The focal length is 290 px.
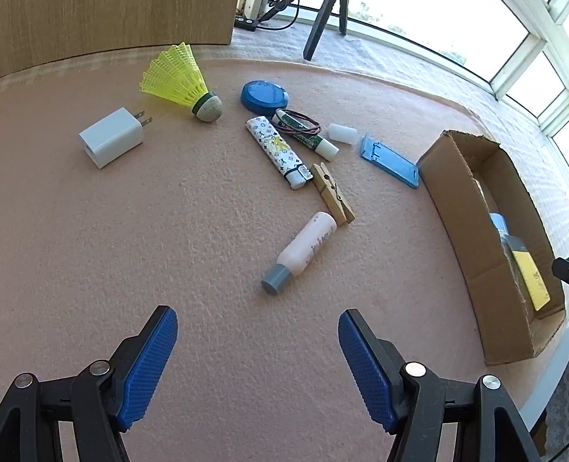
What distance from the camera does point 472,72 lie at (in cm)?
68.4

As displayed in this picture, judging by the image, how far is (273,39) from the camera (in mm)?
373

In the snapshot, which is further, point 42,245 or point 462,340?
point 462,340

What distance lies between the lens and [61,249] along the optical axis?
0.520 feet

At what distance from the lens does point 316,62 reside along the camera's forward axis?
370 mm

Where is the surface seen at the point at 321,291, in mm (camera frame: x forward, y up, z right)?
(207, -45, 28)

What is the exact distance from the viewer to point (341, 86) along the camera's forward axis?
349mm

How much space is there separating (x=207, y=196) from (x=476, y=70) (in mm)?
986

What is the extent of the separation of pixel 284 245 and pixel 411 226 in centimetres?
14.0

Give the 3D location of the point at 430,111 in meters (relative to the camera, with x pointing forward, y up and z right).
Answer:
(0.411, 0.202, 0.253)

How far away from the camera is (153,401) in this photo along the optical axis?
0.139 meters

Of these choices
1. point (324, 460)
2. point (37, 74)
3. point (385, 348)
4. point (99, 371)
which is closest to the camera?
point (99, 371)

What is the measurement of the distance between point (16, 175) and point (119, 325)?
173mm

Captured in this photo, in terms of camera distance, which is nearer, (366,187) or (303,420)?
(303,420)

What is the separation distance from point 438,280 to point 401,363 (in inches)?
8.12

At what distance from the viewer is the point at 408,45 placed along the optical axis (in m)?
0.546

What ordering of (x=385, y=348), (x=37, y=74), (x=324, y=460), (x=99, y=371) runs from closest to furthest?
(x=99, y=371) → (x=385, y=348) → (x=324, y=460) → (x=37, y=74)

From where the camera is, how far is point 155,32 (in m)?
0.275

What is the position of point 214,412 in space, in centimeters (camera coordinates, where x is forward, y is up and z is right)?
(14.8, -11.3, -4.1)

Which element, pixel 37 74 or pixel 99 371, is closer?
pixel 99 371

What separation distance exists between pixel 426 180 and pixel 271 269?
225mm

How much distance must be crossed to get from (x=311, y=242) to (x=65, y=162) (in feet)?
0.710

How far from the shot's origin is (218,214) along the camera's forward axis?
8.26 inches
